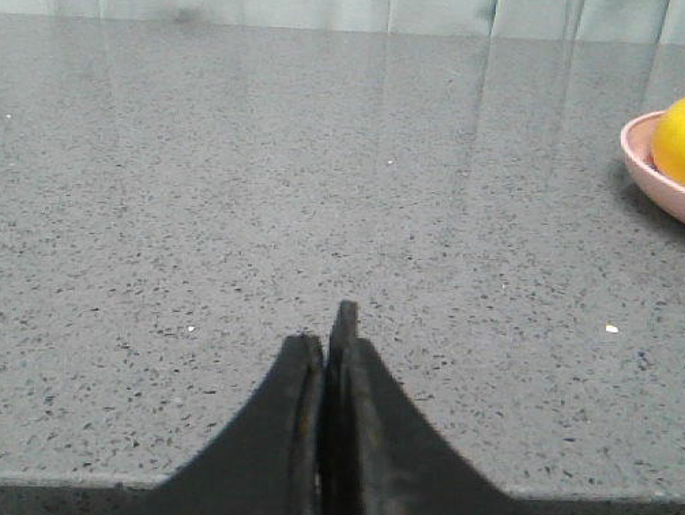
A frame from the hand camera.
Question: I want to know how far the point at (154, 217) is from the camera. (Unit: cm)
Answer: About 32.2 centimeters from the camera.

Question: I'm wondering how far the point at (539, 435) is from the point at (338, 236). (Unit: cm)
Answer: Close to 13.9 centimeters.

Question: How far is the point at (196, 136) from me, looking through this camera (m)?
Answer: I'd estimate 0.422 meters.

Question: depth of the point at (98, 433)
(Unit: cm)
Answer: About 19.9 centimeters from the camera.

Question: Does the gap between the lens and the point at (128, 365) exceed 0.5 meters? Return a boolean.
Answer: false

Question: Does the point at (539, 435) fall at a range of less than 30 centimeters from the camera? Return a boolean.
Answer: true

